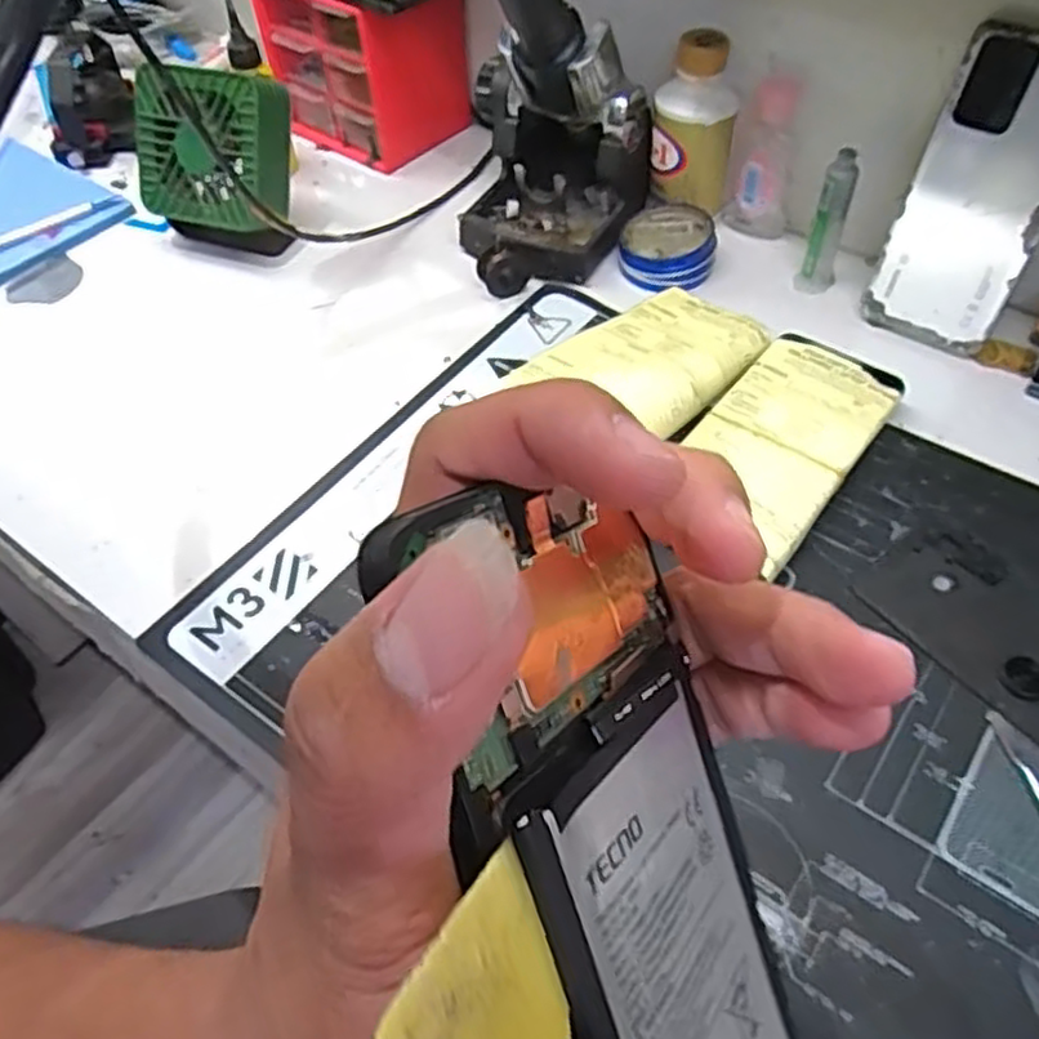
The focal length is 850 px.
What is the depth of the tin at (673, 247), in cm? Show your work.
Endpoints: (618, 246), (716, 246)
Actual size ≈ 6.6 cm
Size in pixels = 716 − 618 = 98 px
Distance = focal length × actual size / size in pixels = 850 × 6.6 / 98 = 57.2 cm
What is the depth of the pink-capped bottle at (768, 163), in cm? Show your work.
Endpoints: (778, 69), (750, 236)
Actual size ≈ 11.2 cm
Size in pixels = √((778 − 750)² + (236 − 69)²) = 169 px
Distance = focal length × actual size / size in pixels = 850 × 11.2 / 169 = 56.3 cm
